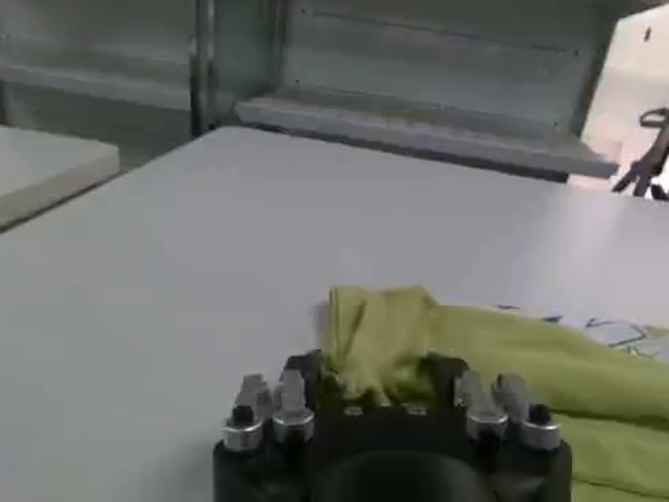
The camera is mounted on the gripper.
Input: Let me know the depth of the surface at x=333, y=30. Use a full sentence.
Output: The depth of the surface at x=333, y=30 is 51.7 inches.
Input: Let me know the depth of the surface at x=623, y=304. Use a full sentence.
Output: The depth of the surface at x=623, y=304 is 12.6 inches.
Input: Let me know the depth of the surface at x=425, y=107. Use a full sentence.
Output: The depth of the surface at x=425, y=107 is 51.9 inches.
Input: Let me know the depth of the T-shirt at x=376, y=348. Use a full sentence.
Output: The depth of the T-shirt at x=376, y=348 is 8.5 inches.
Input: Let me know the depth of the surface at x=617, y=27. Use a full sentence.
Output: The depth of the surface at x=617, y=27 is 47.5 inches.
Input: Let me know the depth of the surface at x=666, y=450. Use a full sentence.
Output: The depth of the surface at x=666, y=450 is 7.4 inches.
